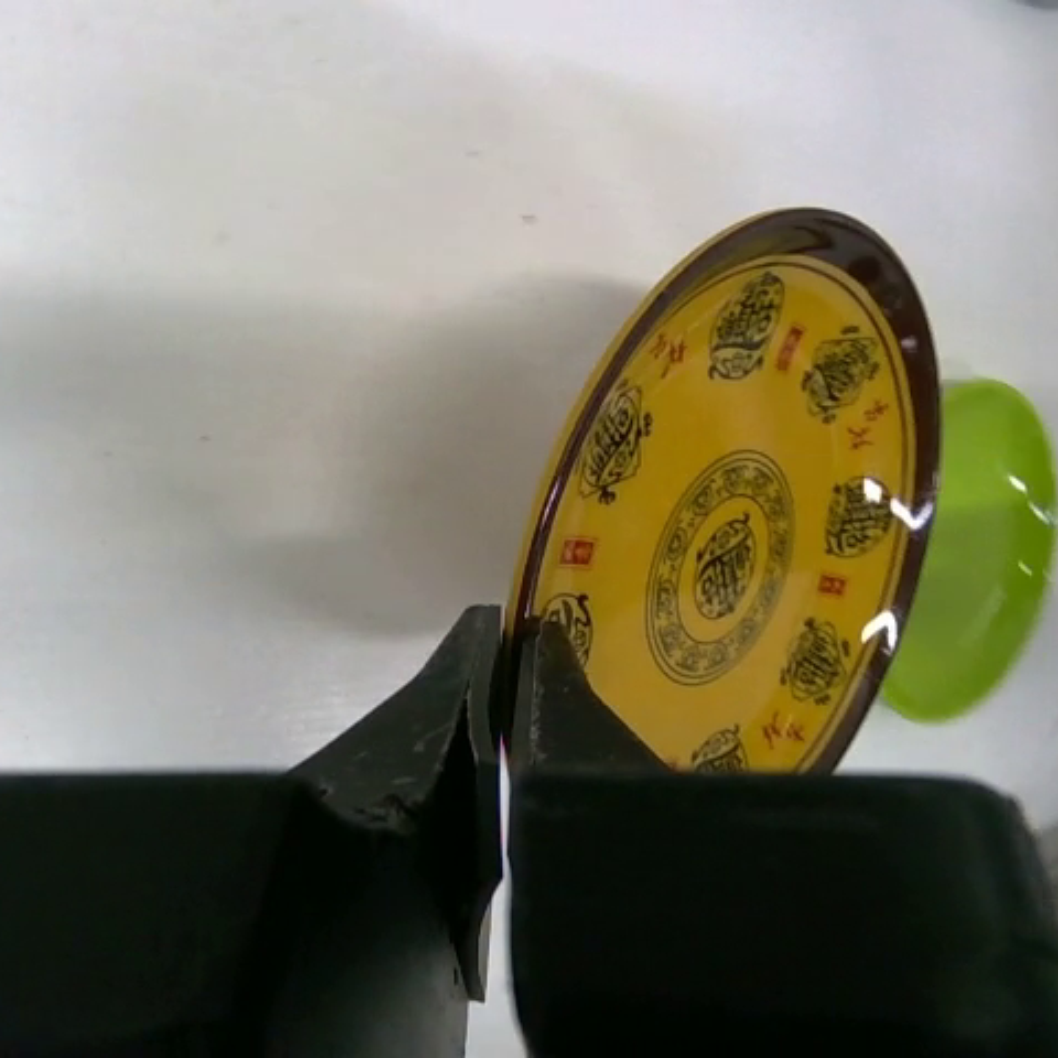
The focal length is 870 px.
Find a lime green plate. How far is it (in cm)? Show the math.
Pixel: (979, 574)
Endpoints: (949, 719), (1016, 391)
Span in the image = sqrt((1016 - 949)^2 + (719 - 391)^2) = 335 px
Actual span ≈ 14.9 cm
Depth = focal length * actual span / span in the image = 870 * 14.9 / 335 = 38.7 cm
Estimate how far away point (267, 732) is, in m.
0.229
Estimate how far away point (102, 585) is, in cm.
20.1
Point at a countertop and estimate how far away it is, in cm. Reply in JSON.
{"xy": [175, 221], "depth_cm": 19.8}
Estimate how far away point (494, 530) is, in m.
0.258
